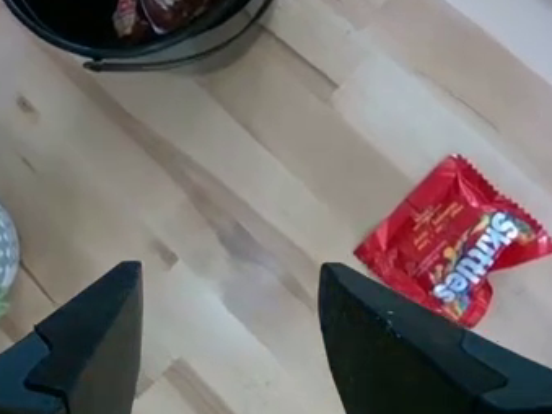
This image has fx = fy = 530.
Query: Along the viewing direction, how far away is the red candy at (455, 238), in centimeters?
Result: 30.5 centimeters
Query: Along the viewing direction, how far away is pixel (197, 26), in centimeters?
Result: 21.6 centimeters
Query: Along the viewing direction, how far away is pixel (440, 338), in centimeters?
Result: 7.6 centimeters
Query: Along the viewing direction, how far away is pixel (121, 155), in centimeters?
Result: 33.9 centimeters
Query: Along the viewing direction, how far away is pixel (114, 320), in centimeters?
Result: 7.7 centimeters
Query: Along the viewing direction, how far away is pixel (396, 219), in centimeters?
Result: 31.8 centimeters
